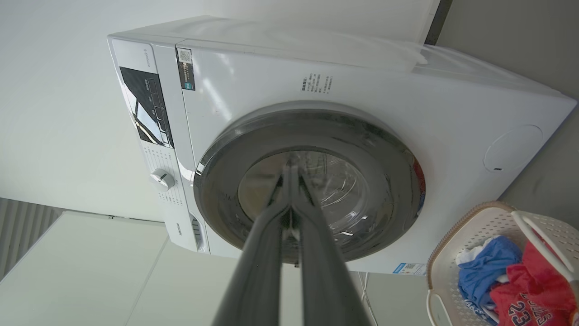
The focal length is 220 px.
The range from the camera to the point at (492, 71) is 45.7 cm.
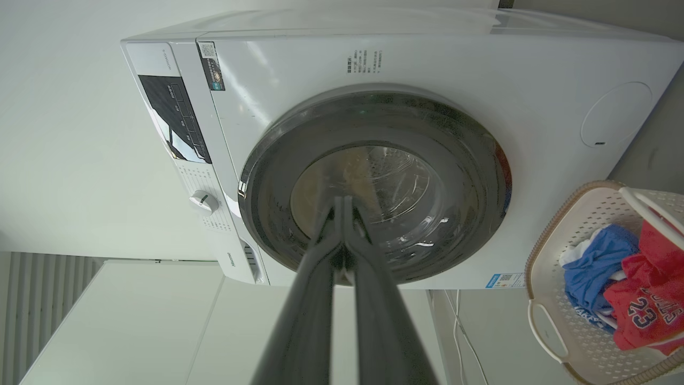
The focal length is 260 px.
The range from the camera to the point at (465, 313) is 117.2 cm.
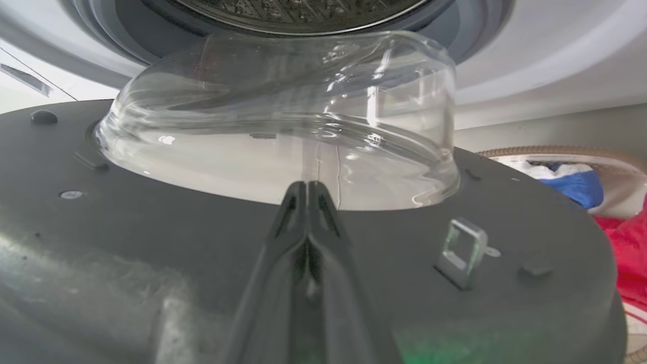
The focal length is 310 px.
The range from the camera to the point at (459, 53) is 29.1 cm.
